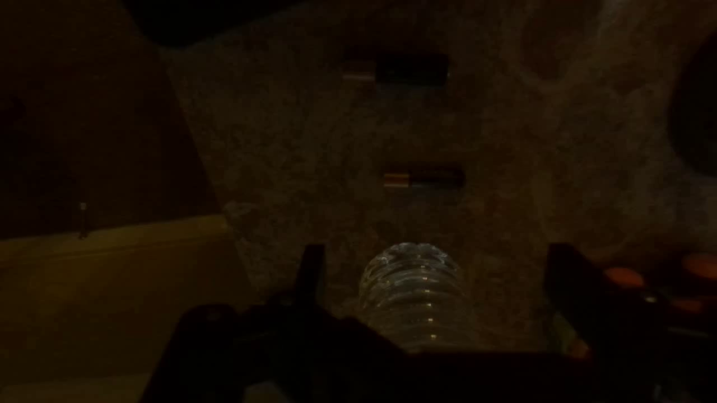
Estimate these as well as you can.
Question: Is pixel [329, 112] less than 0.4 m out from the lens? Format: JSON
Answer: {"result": true}

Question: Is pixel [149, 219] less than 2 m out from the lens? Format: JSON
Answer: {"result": true}

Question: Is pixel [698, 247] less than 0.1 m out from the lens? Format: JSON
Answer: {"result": false}

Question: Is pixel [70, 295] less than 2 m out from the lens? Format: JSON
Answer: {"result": true}

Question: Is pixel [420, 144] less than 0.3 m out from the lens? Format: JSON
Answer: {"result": true}

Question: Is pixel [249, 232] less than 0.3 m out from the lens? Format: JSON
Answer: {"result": true}

